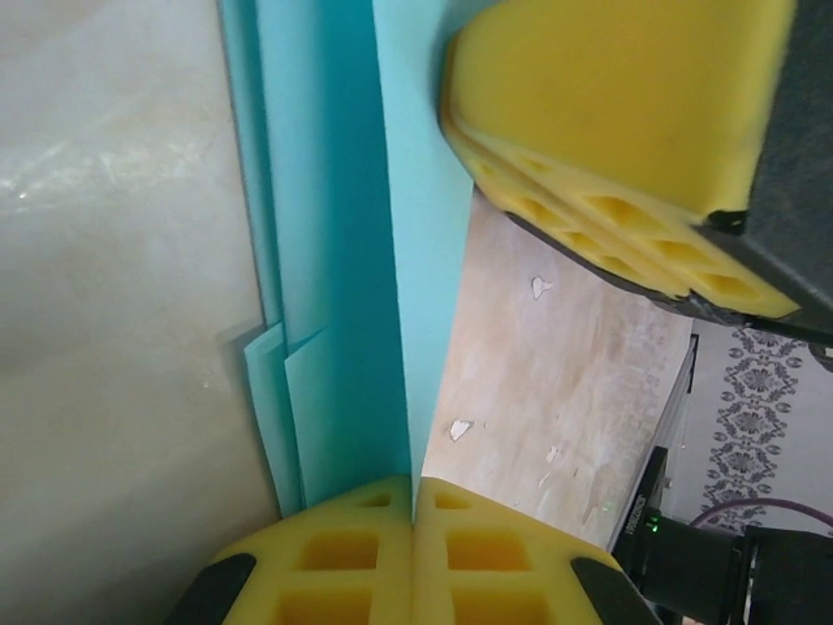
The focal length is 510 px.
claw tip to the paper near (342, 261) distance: 4.8 cm
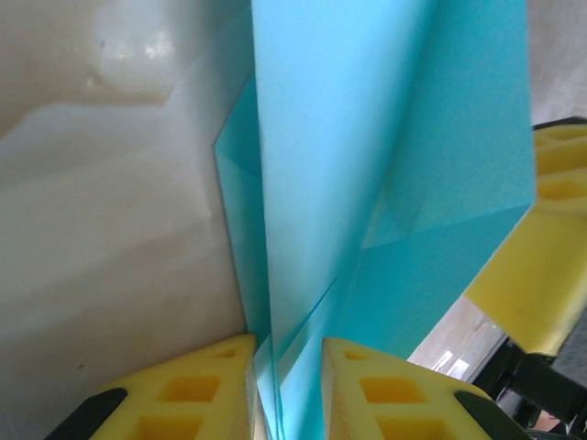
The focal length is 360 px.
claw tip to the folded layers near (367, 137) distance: 6.0 cm
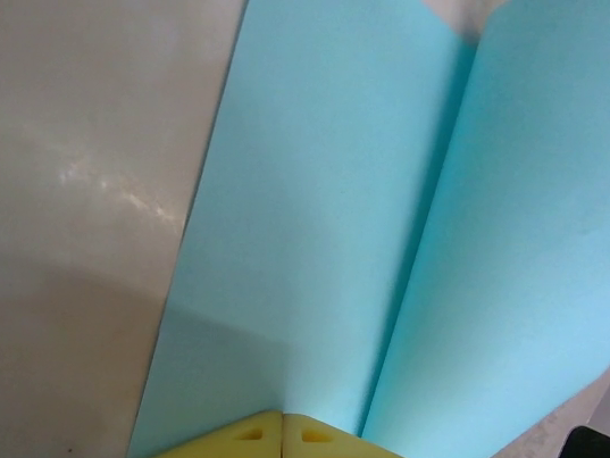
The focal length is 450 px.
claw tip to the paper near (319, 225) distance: 4.6 cm
